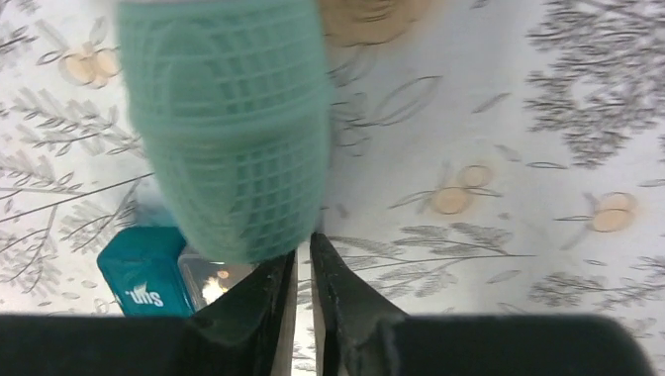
Measured in 3D, the distance from the spot at pixel (x=214, y=51) to the spot at pixel (x=17, y=236) is 0.153 m.
Between the spot at pixel (x=214, y=51) and the spot at pixel (x=82, y=210), the one closer to the camera is the spot at pixel (x=214, y=51).
The estimated distance from the spot at pixel (x=253, y=136) to the spot at pixel (x=376, y=39) is 0.049 m.
The estimated depth of the spot at pixel (x=247, y=225) from the camera is 0.091 m.
